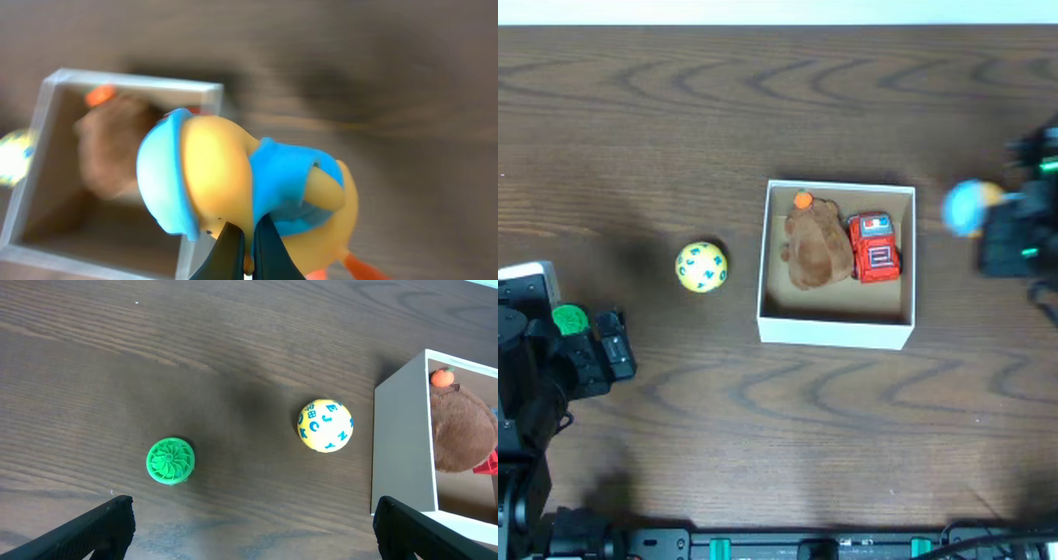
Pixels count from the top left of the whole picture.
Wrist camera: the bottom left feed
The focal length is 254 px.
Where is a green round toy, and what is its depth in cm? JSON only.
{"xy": [170, 460], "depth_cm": 27.6}
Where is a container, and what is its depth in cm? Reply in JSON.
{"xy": [401, 447], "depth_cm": 29.0}
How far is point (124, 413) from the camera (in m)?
0.313
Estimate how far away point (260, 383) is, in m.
0.359
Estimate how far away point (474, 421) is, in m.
0.280
